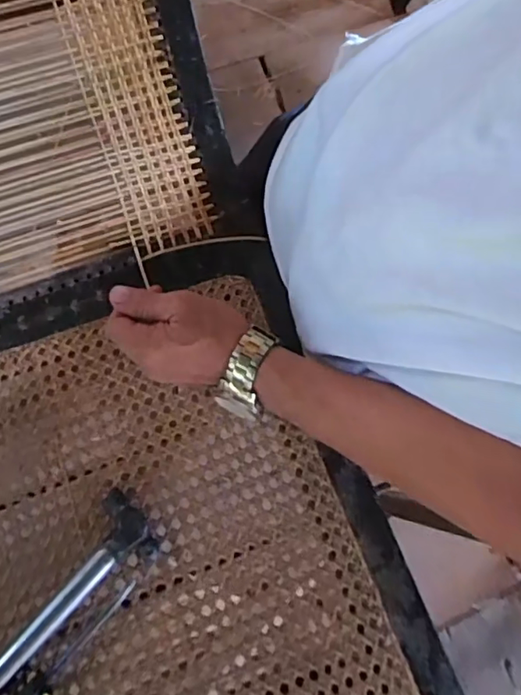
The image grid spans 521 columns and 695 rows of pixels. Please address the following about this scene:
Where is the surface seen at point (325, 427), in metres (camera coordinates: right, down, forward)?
(0.041, 0.047, 0.407)

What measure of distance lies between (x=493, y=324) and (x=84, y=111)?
400mm

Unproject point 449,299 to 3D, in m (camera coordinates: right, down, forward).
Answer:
(0.093, -0.030, 0.289)

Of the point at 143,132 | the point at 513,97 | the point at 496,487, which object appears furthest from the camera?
the point at 143,132

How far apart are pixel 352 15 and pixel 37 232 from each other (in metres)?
1.32

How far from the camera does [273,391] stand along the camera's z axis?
41.9cm

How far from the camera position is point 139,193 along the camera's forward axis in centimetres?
50.7

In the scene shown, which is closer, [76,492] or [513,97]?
[513,97]

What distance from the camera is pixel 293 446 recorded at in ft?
1.64

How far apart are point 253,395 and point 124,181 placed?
0.797 ft

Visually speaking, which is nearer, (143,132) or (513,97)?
(513,97)

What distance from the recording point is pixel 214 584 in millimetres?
477

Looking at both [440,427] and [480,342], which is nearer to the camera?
[480,342]

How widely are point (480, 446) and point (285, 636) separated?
22.8cm

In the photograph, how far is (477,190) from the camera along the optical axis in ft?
0.81

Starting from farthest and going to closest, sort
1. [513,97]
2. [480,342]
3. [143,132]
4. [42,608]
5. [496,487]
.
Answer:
[143,132], [42,608], [496,487], [480,342], [513,97]

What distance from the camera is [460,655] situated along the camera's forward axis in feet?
1.92

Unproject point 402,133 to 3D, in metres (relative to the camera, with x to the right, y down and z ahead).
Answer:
(0.075, -0.117, 0.280)

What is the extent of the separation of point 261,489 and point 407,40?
36.0cm

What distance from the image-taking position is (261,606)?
478mm

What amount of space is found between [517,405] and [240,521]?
257mm

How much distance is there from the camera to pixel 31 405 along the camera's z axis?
0.48 meters

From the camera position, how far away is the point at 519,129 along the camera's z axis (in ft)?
0.77
